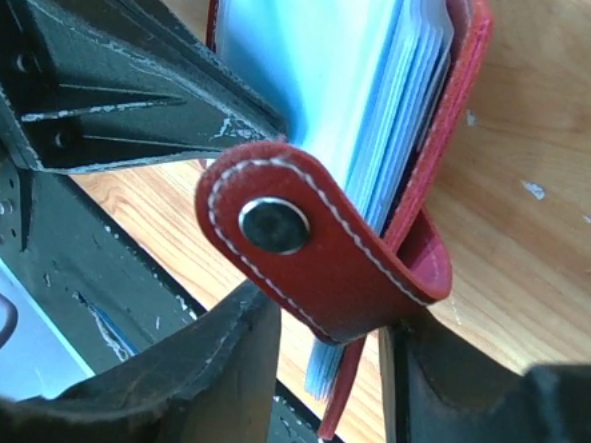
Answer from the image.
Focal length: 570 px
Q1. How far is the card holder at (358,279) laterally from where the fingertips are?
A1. Right 0.3 in.

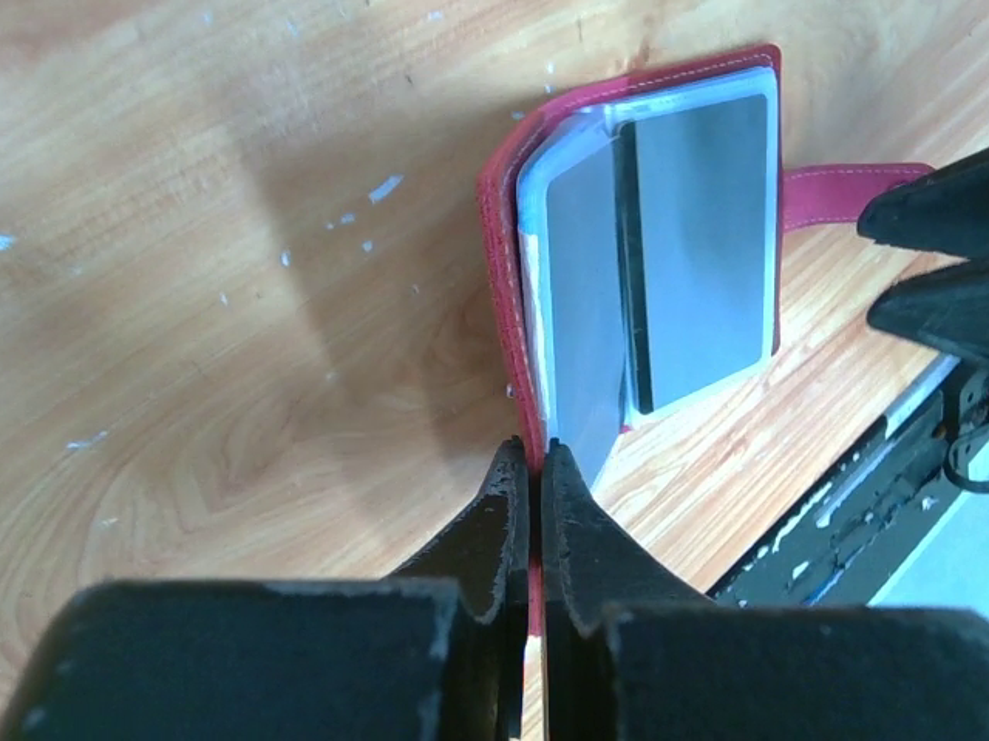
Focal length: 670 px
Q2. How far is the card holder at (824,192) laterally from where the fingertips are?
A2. Right 3.9 in.

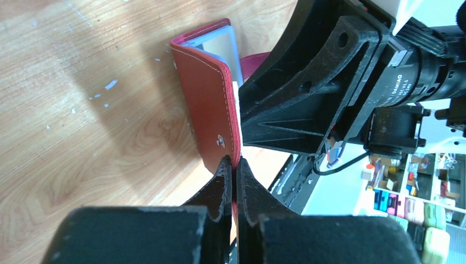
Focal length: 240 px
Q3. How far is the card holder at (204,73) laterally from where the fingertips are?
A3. Left 0.7 in.

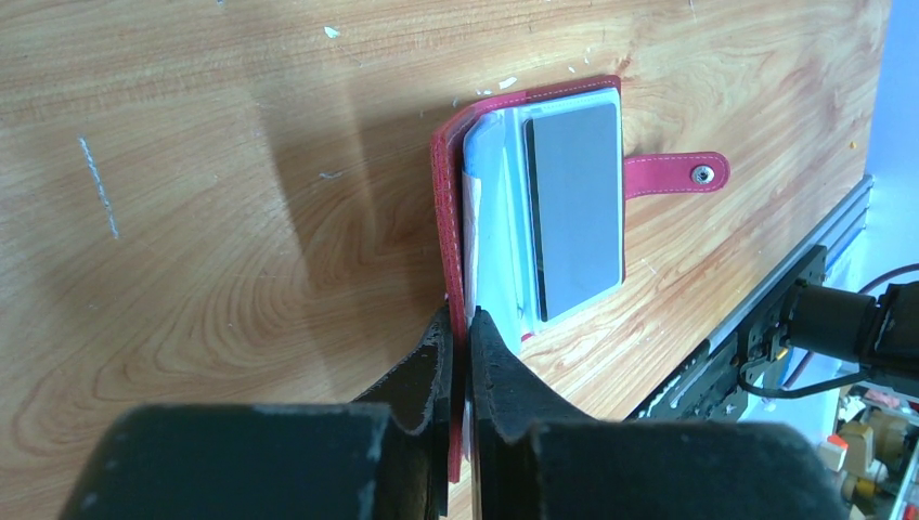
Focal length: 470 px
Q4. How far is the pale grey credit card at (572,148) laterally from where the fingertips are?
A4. Right 1.6 in.

